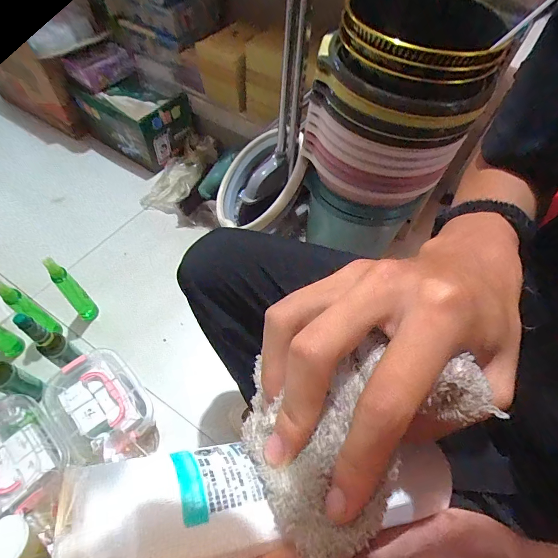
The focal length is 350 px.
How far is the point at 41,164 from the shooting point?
1.062 m

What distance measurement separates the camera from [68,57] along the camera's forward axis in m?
1.023

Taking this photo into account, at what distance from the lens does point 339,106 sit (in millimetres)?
572

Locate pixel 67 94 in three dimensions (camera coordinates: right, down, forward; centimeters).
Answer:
(-64.0, -55.8, 104.8)

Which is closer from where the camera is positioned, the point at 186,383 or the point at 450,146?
the point at 450,146

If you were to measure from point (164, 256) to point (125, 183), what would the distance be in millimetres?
310

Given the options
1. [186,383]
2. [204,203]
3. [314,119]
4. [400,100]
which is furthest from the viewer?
[204,203]

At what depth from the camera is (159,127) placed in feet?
3.402

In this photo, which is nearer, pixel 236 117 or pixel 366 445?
pixel 366 445

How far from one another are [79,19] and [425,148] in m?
1.091

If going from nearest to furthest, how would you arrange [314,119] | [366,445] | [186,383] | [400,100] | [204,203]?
[366,445] < [400,100] < [314,119] < [186,383] < [204,203]

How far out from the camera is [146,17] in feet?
3.584

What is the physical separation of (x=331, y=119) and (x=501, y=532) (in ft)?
1.879

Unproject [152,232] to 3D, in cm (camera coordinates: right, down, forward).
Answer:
(-36.9, -13.5, 100.7)

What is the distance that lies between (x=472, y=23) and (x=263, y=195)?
1.893 feet

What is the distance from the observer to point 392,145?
541 millimetres

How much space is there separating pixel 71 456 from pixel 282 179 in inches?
27.01

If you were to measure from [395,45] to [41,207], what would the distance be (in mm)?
1013

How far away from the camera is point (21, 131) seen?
1.158m

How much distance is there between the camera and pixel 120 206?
1040mm

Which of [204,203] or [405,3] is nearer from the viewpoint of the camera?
[405,3]

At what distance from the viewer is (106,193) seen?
106.9cm

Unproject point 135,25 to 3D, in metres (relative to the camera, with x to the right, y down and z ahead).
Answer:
(-0.458, -0.811, 1.107)
